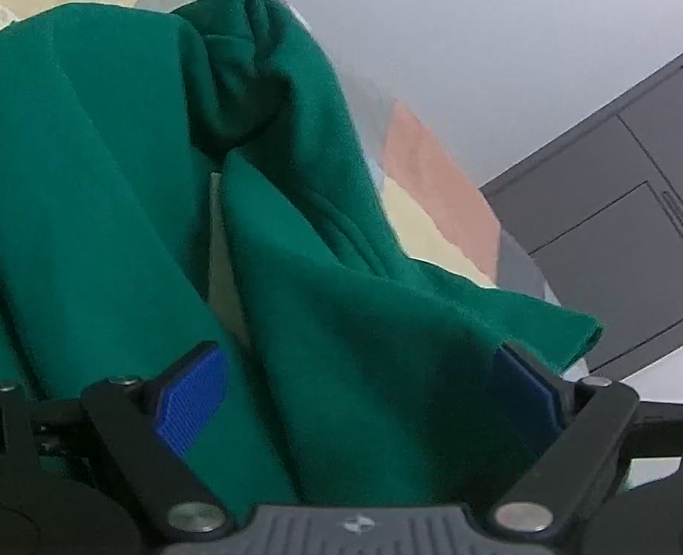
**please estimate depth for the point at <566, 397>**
10.0 cm.

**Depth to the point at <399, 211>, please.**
60.9 cm.

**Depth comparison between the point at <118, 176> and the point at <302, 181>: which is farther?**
The point at <302, 181>.

